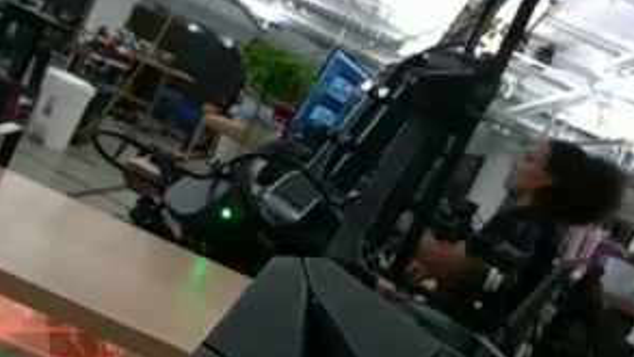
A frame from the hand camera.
What's the depth to point (438, 102)? 2.6 ft
Please verify whether the lens is less than 20 ft from point (336, 81). Yes or no? yes
How much larger is the depth of point (72, 48) than that of point (284, 230)? 14.4 ft
Find the distance between point (405, 16) and the camera. 16.4 ft
Depth estimate for point (94, 35), please. 16.9 ft
Distance from point (438, 102) to point (61, 57)? 16.1 ft
